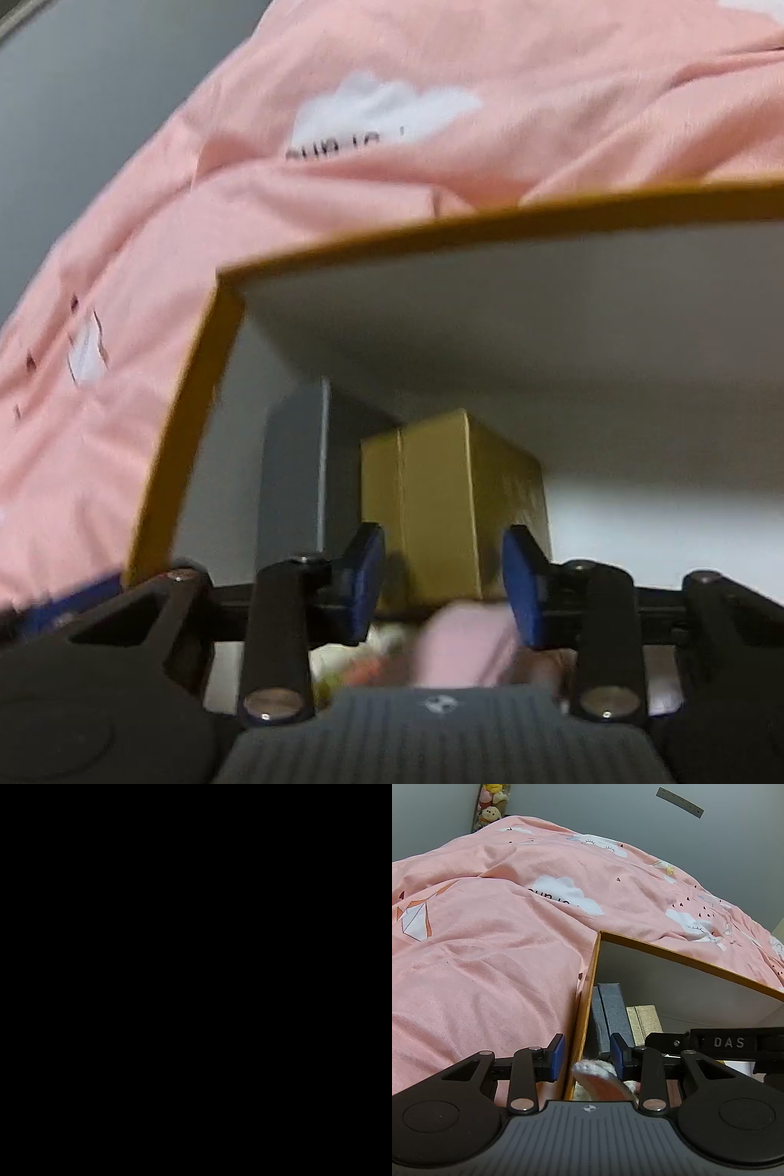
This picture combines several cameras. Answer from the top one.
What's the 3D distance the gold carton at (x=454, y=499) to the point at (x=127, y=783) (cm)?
13.6 cm
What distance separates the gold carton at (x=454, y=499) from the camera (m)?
0.169 m
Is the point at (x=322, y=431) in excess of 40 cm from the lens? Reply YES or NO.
NO
